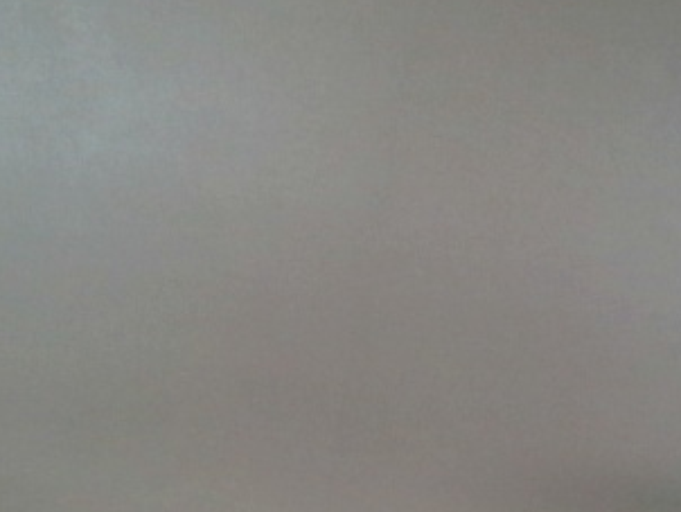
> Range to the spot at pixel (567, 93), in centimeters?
57.3
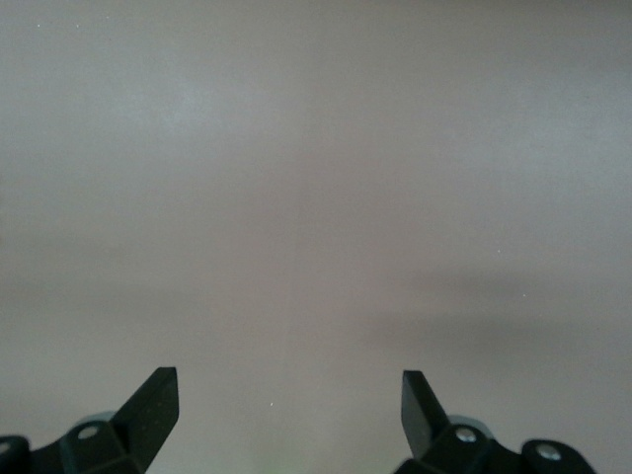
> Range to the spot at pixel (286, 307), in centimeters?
58.5
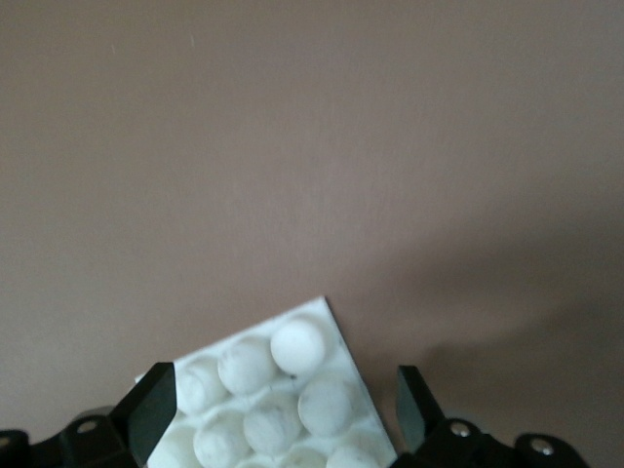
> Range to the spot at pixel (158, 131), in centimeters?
22.8
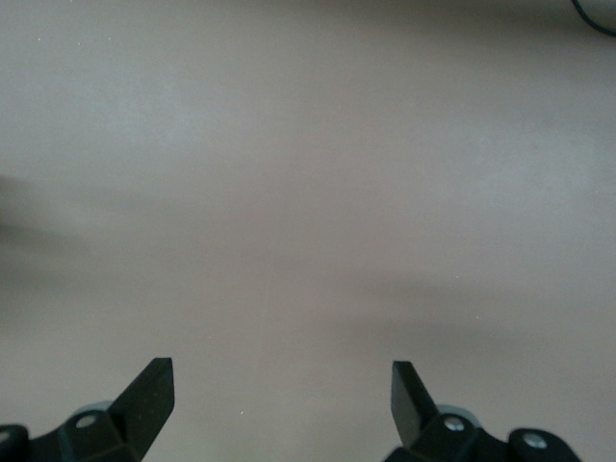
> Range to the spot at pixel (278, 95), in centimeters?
55.7
